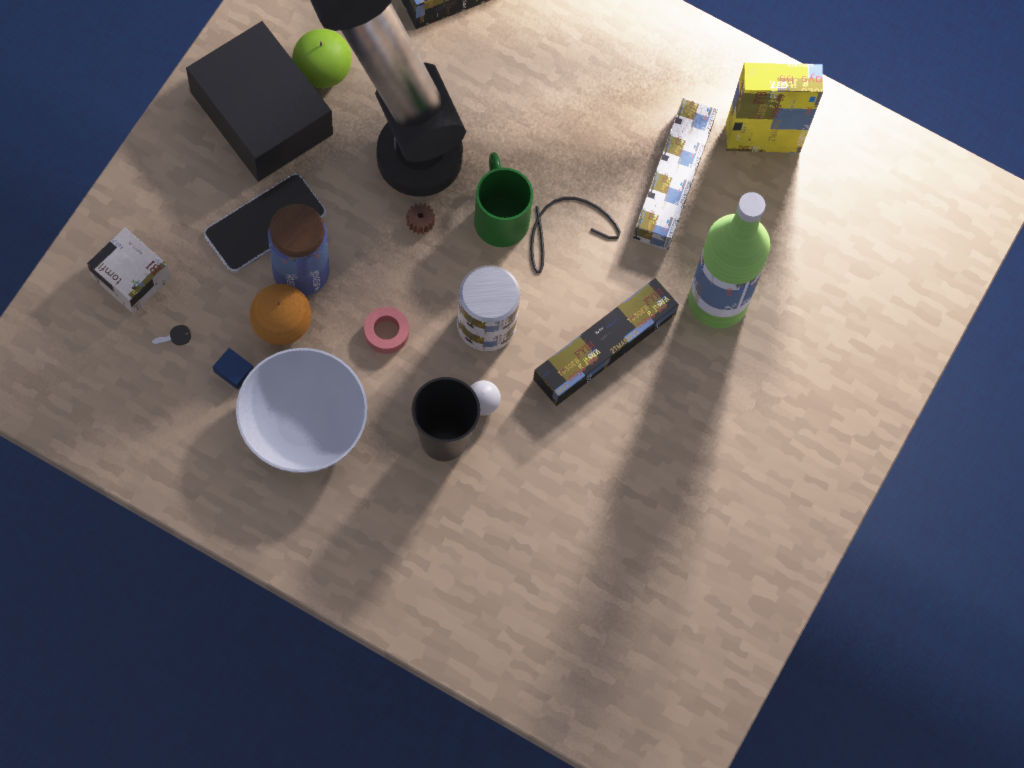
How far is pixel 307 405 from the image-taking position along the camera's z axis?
9.449ft

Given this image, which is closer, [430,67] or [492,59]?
[430,67]

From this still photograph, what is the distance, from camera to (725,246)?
108.15 inches

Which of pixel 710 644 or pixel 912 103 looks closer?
pixel 710 644

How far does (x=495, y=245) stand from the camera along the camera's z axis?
296.3 cm

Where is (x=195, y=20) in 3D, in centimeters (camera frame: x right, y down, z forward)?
(-52.7, -60.5, 390.3)

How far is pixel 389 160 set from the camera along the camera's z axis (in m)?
2.96

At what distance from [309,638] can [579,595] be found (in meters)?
0.85

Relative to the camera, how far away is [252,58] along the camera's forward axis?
295.8 centimetres

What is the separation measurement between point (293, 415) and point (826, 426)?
0.66 m

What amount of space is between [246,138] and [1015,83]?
156.5 centimetres

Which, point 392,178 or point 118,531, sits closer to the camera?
point 392,178

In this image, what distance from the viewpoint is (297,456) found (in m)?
2.85

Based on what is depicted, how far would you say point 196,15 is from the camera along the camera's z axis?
390.6 centimetres

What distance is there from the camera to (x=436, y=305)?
2.94 m

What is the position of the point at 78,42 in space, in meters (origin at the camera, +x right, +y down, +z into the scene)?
(-0.717, -0.565, 3.879)

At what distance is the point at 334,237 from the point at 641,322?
40.4cm
